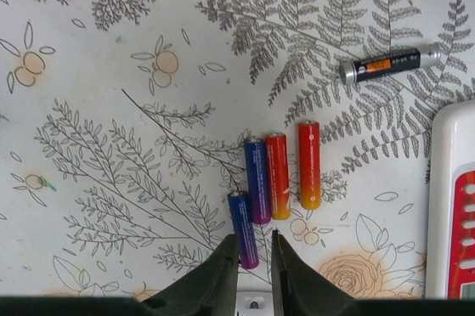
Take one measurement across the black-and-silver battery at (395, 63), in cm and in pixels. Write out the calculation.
Physical size ≈ 4.5 cm
Endpoints: (340, 74), (441, 55)
Apparent size = √((441 - 340)² + (74 - 55)²) = 103 px
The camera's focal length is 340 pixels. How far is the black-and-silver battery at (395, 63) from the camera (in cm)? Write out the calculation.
Depth = focal length · physical size / apparent size = 340 · 4.5 / 103 = 14.9 cm
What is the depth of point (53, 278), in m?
0.192
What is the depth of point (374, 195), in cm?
17.7
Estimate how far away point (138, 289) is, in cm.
19.5
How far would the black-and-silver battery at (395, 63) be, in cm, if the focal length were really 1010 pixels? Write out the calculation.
Depth = focal length · physical size / apparent size = 1010 · 4.5 / 103 = 44.1 cm
